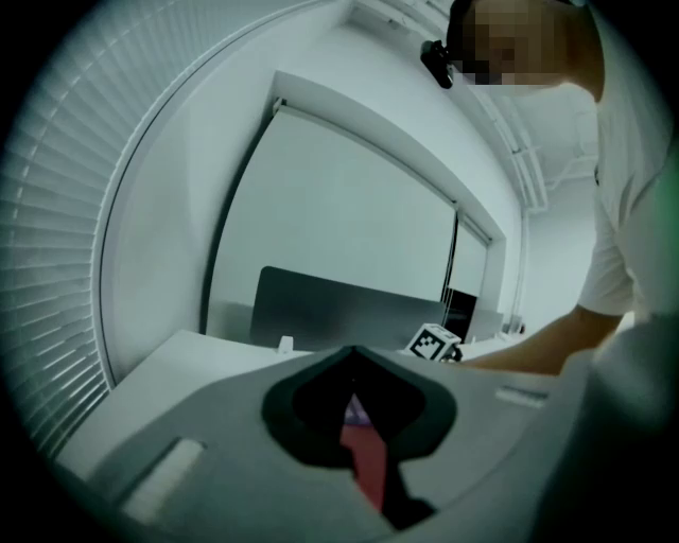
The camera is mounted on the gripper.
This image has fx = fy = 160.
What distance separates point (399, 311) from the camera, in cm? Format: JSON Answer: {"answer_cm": 62.8}
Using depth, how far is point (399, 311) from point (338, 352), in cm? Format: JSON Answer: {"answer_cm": 59.1}
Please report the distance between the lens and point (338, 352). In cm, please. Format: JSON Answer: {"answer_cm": 9.6}
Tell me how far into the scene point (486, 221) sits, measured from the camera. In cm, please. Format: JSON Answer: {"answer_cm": 123.3}
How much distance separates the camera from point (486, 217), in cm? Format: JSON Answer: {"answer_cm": 118.8}
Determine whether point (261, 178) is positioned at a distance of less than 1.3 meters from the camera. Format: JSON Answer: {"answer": true}
